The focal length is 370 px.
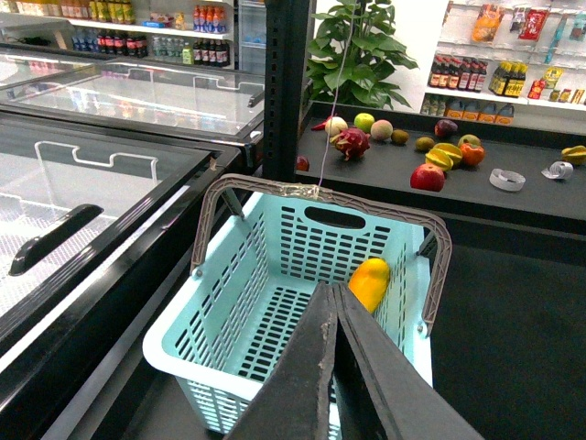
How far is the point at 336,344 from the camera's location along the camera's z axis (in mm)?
80

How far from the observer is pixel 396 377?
65mm

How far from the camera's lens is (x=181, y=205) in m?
0.649

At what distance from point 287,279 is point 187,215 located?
0.227 metres

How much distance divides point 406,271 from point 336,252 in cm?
15.9

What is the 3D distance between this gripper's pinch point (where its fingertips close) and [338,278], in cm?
60.4

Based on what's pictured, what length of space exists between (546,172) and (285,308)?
3.790 feet

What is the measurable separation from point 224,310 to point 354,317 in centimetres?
46.4

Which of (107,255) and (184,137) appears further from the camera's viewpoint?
(184,137)

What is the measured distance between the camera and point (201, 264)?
1.454ft

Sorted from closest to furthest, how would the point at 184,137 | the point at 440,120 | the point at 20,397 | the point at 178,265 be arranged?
the point at 20,397 < the point at 178,265 < the point at 184,137 < the point at 440,120

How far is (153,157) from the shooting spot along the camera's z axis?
0.885 m

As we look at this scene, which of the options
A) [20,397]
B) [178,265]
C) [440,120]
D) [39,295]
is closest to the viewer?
[20,397]

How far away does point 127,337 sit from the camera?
0.509 m

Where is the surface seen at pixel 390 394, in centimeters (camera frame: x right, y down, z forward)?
(1.7, 2.9, 6.2)

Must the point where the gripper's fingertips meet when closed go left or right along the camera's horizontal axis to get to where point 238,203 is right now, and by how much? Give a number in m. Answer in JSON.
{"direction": "left", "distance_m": 0.088}

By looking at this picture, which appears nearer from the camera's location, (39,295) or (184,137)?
(39,295)

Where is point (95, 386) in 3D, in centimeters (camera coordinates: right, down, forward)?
(-24.4, 20.0, 44.8)

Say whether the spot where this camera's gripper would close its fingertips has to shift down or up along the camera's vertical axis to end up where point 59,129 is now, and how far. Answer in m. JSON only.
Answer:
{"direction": "up", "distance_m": 0.264}

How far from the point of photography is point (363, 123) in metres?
1.467

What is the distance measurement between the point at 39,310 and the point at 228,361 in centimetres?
26.0

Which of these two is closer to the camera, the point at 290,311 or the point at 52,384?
the point at 52,384

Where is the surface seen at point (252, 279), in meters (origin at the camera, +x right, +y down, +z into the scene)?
(-0.069, 0.092, 0.619)

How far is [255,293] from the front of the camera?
0.650 m

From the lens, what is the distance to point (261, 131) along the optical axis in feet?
3.275

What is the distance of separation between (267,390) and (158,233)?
21.92 inches

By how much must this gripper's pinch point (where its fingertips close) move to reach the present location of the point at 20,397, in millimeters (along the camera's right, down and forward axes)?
(-272, 148, 247)
